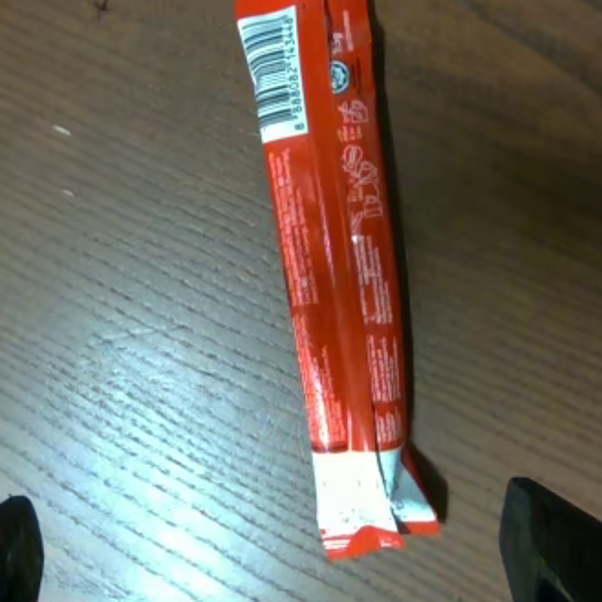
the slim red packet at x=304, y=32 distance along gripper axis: 9 cm
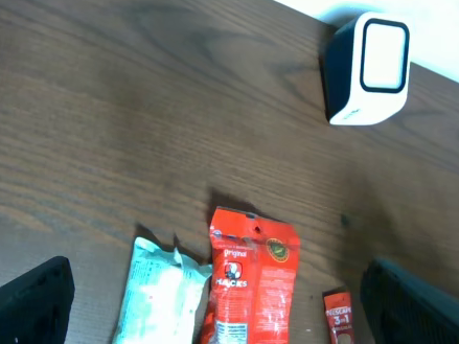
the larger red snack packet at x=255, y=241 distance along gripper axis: 21 cm
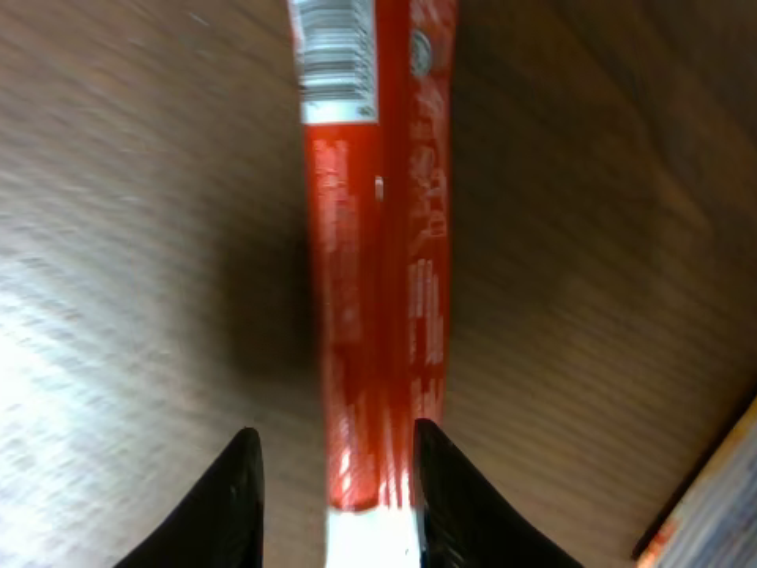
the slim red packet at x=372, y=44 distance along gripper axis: 3 cm
